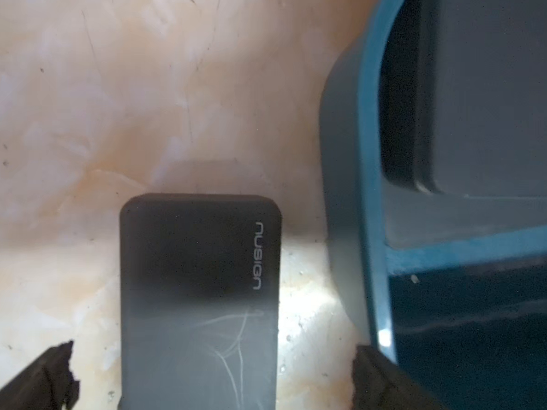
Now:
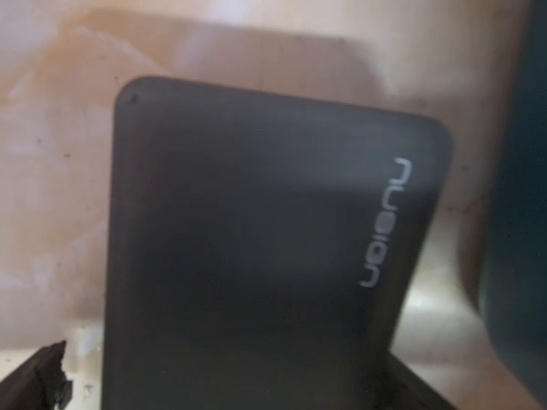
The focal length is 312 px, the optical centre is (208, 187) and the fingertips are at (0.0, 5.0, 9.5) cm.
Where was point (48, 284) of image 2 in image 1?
[82, 322]
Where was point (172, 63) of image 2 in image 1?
[147, 181]
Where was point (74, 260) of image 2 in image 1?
[98, 303]
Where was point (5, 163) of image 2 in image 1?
[55, 249]
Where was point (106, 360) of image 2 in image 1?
[123, 367]
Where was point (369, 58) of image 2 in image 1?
[252, 167]
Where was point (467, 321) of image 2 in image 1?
[344, 309]
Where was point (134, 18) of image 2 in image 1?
[124, 162]
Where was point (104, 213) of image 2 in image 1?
[116, 270]
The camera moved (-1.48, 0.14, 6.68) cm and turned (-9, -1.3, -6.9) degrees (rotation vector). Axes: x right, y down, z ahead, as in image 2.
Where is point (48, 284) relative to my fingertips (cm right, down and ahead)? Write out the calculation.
In image 1: (82, 322)
Lens distortion: small
With the camera's turn undone = (82, 322) rotated by (9, 1.3, 6.9) degrees = (85, 252)
Disparity in x = 85 - 48 = 37 px
Pixels from centre = 85 - 208 = -123 px
Depth = (focal length * move right - pixels from centre * move ahead) / disparity = (312 * (-1.48) - (-123) * 6.68) / 37 = (-461.76 - (-821.64)) / 37 = 359.88 / 37 = 9.7 cm
Right of the camera = (x - centre x) * depth / focal length = (48 - 208) * 9.7 / 312 = -5.0 cm
Down from the camera = (y - centre y) * depth / focal length = (284 - 187) * 9.7 / 312 = 3.0 cm
From the fingertips = (right, down, depth) - fingertips = (-5.0, 3.0, 9.7) - (0.0, 5.0, 9.5) = (-5.0, -2.0, 0.2) cm
Between the fingers? no
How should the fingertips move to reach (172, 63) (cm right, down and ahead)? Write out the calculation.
In image 1: (147, 181)
Lens distortion: small, but non-square pixels can throw off triangulation
Estimated depth: about 8.2 cm
Right of the camera: about -1.0 cm
Down from the camera: about -3.1 cm
From the fingertips = (right, down, depth) - fingertips = (-1.0, -3.1, 8.2) - (0.0, 5.0, 9.5) = (-1.0, -8.1, -1.3) cm
Between the fingers? no
